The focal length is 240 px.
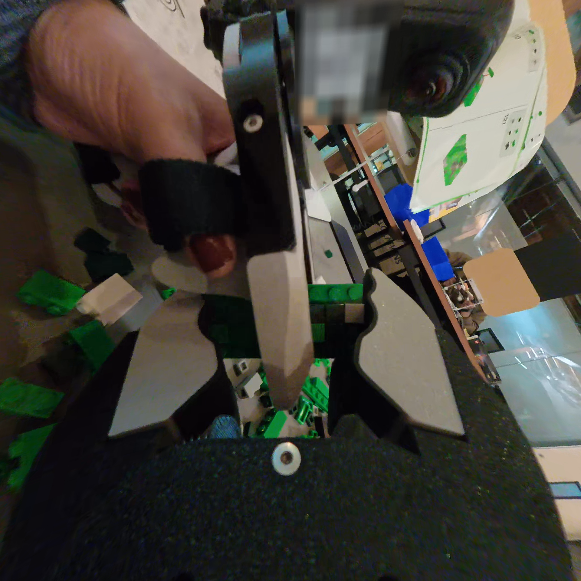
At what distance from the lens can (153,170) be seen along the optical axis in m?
0.067

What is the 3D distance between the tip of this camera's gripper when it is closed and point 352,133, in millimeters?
1941

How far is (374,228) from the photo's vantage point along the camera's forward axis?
7.903ft

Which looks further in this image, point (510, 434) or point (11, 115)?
point (11, 115)

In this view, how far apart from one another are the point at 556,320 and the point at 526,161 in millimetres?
3623

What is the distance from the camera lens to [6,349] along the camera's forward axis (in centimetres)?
8.4

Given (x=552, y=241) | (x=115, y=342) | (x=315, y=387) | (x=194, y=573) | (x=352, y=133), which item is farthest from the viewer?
(x=352, y=133)

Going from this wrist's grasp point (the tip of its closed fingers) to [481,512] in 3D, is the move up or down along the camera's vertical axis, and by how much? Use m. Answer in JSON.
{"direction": "down", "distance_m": 0.051}

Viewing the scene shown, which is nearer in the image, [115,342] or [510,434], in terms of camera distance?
[510,434]

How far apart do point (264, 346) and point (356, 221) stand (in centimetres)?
232.2

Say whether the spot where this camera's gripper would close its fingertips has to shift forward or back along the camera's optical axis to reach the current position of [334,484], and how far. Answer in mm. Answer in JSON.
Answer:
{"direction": "back", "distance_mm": 98}

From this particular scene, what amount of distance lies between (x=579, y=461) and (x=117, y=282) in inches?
180.22

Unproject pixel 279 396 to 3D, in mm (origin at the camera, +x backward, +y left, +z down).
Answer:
(-82, 4, 36)

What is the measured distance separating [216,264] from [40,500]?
65mm

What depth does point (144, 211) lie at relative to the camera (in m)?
0.074

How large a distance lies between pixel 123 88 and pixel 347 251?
18.16 inches

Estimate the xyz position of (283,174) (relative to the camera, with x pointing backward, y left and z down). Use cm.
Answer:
(-6.8, 0.2, -3.2)

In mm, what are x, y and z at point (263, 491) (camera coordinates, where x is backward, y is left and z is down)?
(-45, 5, 37)

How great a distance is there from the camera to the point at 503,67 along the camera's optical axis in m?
0.295

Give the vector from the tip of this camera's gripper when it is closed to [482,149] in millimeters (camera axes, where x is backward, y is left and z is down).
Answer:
(-198, -271, -189)

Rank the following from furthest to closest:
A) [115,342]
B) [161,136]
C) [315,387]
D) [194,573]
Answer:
[315,387] → [115,342] → [161,136] → [194,573]

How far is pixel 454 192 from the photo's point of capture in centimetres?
37.0

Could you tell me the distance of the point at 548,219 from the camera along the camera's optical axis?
9.490ft

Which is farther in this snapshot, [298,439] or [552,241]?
[552,241]

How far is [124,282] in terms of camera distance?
0.117m

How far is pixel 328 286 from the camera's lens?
10.4cm

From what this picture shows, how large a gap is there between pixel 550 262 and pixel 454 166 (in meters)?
1.314
